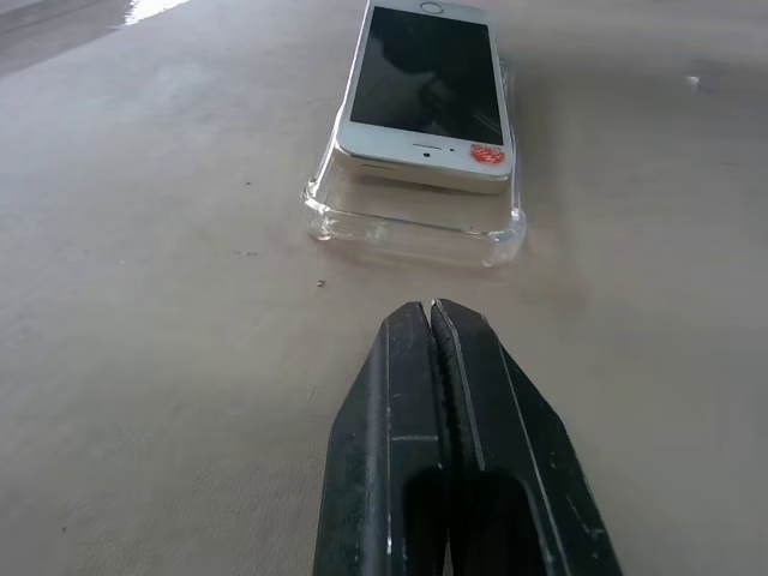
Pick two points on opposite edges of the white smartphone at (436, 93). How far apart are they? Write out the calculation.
True size ≈ 5.2 cm
Edge pixels: (350, 79), (504, 104)
Size in pixels = √((504 - 350)² + (104 - 79)²) = 156 px
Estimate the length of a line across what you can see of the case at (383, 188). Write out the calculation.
True size ≈ 6.5 cm
Edge pixels: (305, 186), (519, 194)
Size in pixels = √((519 - 305)² + (194 - 186)²) = 214 px
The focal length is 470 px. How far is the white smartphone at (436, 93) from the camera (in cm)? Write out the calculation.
Depth = focal length × true size / size in pixels = 470 × 5.2 / 156 = 15.7 cm
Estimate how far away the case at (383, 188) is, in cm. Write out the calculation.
Depth = focal length × true size / size in pixels = 470 × 6.5 / 214 = 14.3 cm
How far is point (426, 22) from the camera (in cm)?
18.6
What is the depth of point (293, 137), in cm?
15.7
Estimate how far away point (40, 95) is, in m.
0.162
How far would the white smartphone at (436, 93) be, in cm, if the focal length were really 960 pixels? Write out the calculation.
Depth = focal length × true size / size in pixels = 960 × 5.2 / 156 = 32.0 cm
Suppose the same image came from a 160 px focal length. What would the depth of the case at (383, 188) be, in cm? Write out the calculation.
Depth = focal length × true size / size in pixels = 160 × 6.5 / 214 = 4.9 cm
